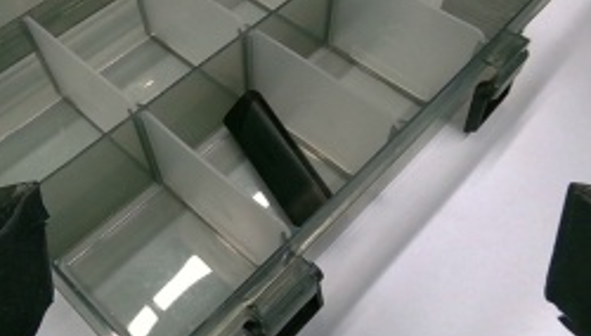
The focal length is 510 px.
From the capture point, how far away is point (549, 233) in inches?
7.25

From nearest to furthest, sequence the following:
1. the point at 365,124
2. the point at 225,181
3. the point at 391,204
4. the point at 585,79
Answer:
the point at 225,181
the point at 365,124
the point at 391,204
the point at 585,79

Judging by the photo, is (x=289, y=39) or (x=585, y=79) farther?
(x=585, y=79)

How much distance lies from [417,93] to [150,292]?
0.129m

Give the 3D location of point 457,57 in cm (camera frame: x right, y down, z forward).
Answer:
(5.7, -3.8, 18.8)

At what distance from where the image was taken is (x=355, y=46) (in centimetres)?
21.9

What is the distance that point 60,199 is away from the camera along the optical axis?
0.492 feet

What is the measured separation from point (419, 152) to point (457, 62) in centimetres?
3.5

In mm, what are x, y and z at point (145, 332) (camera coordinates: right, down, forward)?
(-48, 52, 157)

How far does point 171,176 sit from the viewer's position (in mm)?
173

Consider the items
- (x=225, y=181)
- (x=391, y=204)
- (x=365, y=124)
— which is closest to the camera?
(x=225, y=181)

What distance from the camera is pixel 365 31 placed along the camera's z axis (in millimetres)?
211

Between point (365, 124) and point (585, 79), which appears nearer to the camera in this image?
point (365, 124)

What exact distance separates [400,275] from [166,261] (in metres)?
0.079

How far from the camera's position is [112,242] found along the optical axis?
174mm

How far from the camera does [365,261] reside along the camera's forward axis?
0.175 meters

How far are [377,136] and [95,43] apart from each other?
0.128 metres

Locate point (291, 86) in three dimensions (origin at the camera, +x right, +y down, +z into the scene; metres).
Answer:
(-0.002, -0.028, 0.179)

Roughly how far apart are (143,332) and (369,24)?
142 mm

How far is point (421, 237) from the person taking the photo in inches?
7.13

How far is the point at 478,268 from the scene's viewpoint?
17.5cm

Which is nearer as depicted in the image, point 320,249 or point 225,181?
point 225,181
